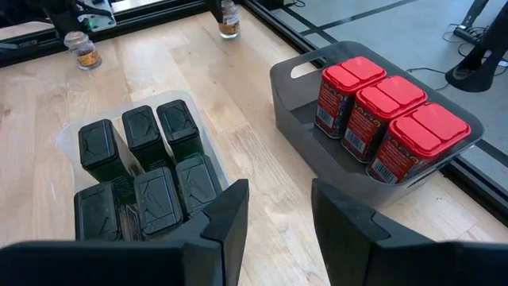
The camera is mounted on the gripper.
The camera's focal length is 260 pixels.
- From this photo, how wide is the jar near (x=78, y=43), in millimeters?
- ~34 mm
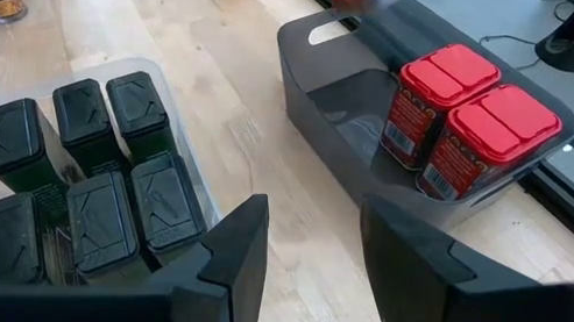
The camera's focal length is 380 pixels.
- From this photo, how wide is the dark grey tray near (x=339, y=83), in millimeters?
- ~206 mm
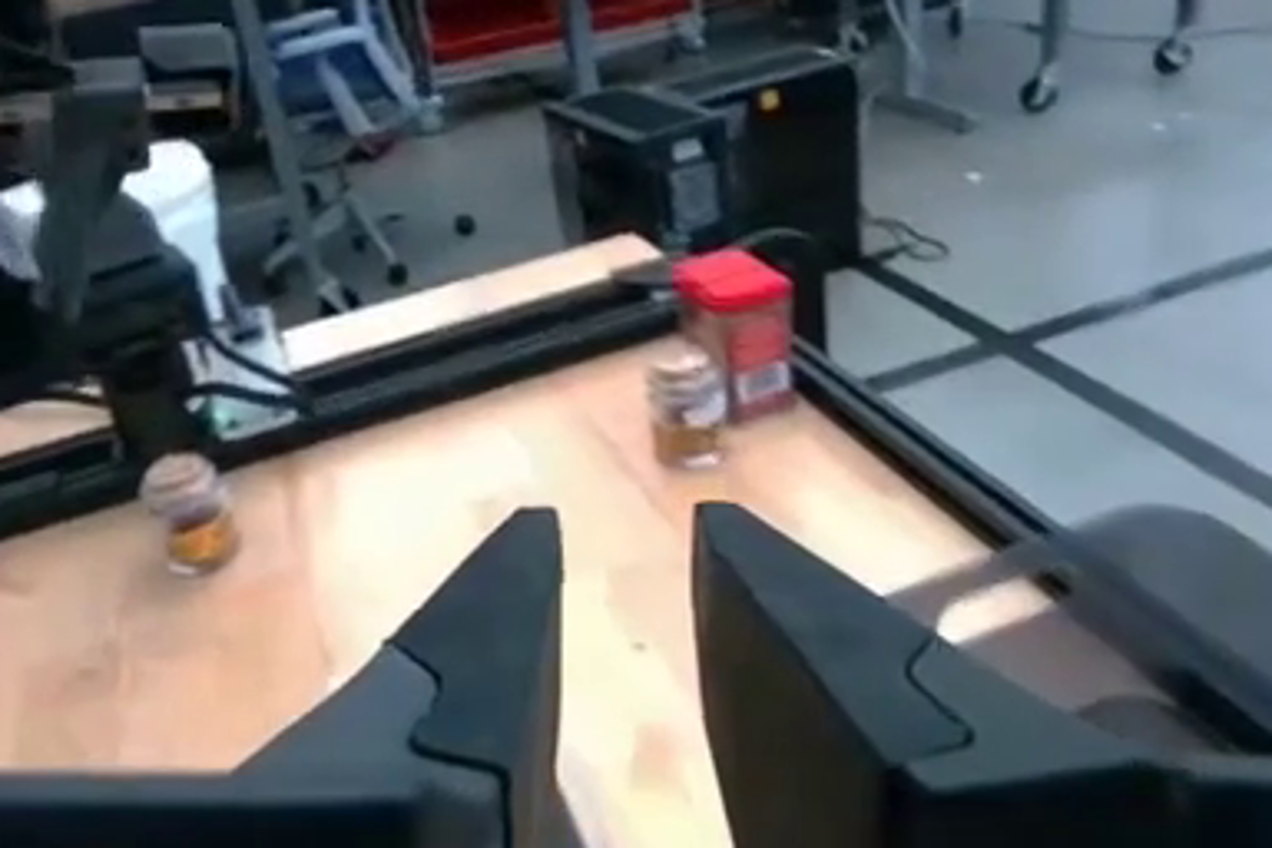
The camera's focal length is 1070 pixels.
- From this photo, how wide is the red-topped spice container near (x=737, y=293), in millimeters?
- ~55 mm
